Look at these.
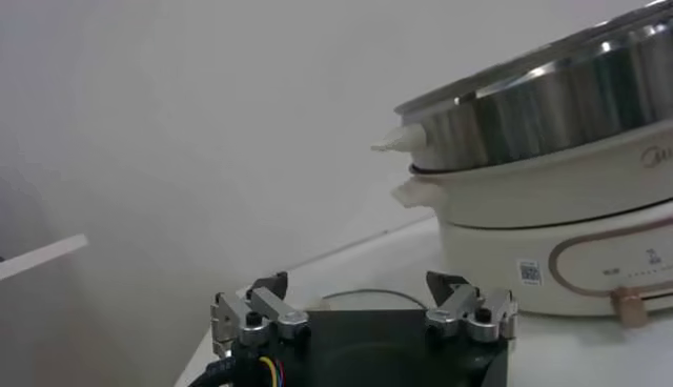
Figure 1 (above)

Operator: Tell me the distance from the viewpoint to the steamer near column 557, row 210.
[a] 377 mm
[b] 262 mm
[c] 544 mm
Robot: [b] 262 mm
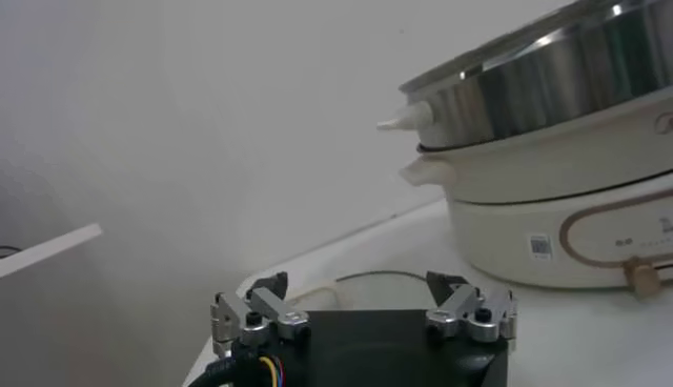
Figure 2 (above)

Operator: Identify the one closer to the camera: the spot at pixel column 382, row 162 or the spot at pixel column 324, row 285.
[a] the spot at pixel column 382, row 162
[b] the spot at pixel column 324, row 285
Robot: [b] the spot at pixel column 324, row 285
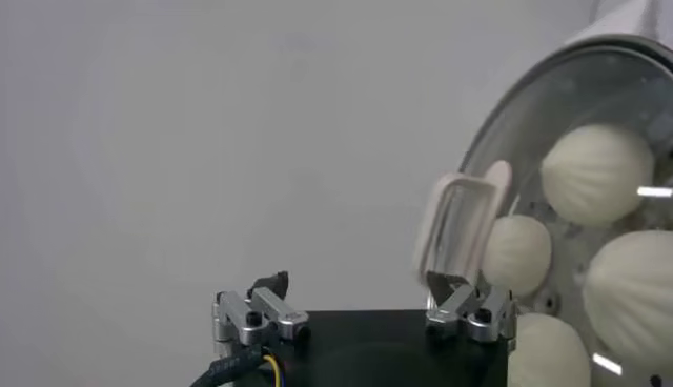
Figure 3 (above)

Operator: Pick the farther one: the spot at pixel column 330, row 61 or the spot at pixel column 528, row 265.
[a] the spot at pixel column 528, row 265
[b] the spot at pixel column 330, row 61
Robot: [b] the spot at pixel column 330, row 61
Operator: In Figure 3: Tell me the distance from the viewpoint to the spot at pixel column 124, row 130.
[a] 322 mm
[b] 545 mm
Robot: [b] 545 mm
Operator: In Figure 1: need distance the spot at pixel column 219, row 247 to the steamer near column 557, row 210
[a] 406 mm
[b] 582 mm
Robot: [b] 582 mm
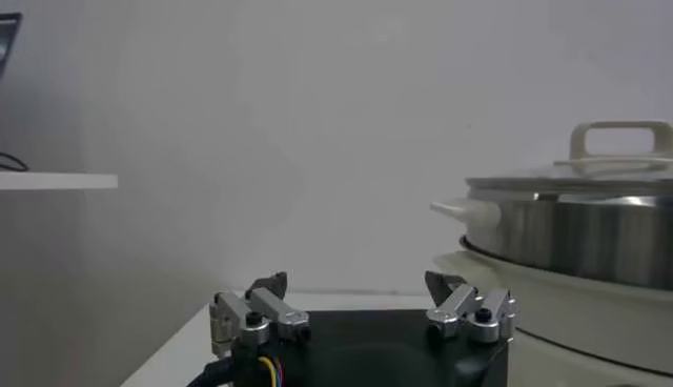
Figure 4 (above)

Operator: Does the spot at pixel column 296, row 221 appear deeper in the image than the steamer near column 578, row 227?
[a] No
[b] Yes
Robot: [b] Yes
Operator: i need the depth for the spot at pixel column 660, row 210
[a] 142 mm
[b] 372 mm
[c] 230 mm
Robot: [c] 230 mm
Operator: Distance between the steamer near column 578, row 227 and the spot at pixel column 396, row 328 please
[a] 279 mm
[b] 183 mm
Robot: [b] 183 mm
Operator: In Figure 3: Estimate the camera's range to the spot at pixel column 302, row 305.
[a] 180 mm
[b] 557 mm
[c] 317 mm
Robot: [b] 557 mm
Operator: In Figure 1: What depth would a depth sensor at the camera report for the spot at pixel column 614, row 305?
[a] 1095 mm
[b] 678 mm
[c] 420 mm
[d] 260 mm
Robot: [d] 260 mm
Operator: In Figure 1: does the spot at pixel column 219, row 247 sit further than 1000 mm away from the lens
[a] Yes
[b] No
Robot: [b] No
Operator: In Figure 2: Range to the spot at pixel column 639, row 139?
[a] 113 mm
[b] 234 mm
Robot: [b] 234 mm
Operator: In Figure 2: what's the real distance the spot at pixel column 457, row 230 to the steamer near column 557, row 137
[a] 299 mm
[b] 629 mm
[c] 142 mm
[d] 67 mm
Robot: [c] 142 mm
